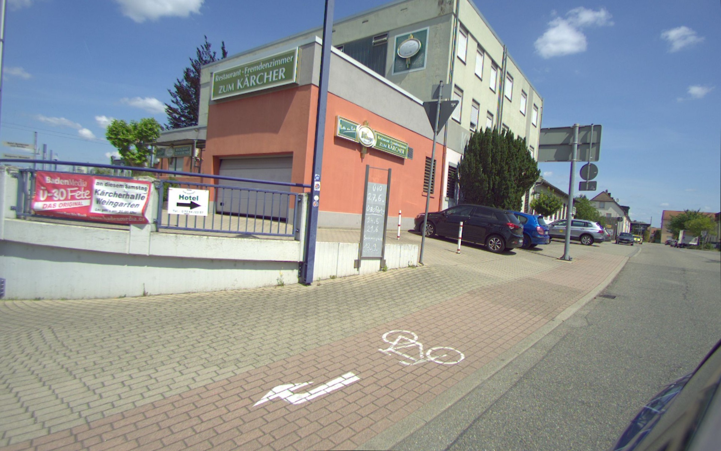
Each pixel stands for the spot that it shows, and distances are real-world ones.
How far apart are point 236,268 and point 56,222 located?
292 centimetres

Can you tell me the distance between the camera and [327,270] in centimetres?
687

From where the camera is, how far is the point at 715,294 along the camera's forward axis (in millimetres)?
8384

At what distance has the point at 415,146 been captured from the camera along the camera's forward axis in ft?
51.2

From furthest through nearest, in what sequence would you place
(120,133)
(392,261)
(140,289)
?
(120,133)
(392,261)
(140,289)

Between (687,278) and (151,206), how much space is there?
544 inches

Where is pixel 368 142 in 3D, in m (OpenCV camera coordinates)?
(0.43, -2.60, 12.74)

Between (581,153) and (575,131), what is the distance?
0.83m

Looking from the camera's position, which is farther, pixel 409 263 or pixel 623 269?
pixel 623 269

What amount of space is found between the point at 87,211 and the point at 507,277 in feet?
26.5

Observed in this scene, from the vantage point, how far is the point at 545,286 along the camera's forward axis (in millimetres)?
7847

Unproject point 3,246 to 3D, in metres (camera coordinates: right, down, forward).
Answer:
(-5.92, 0.41, 6.26)

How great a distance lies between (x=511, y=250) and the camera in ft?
44.3

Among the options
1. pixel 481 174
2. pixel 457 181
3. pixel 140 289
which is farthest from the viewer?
pixel 457 181

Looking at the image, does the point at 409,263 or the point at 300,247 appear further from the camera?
the point at 409,263

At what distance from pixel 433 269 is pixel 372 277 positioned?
5.15 ft

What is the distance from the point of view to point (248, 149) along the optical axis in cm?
1244

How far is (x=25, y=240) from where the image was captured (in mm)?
5955

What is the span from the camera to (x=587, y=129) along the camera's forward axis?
529 inches

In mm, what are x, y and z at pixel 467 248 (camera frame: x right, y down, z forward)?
(3604, 867, 12043)

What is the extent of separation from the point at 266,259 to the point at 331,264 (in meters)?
1.24

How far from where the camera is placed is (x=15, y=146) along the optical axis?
15958mm

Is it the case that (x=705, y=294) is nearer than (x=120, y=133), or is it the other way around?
(x=705, y=294)
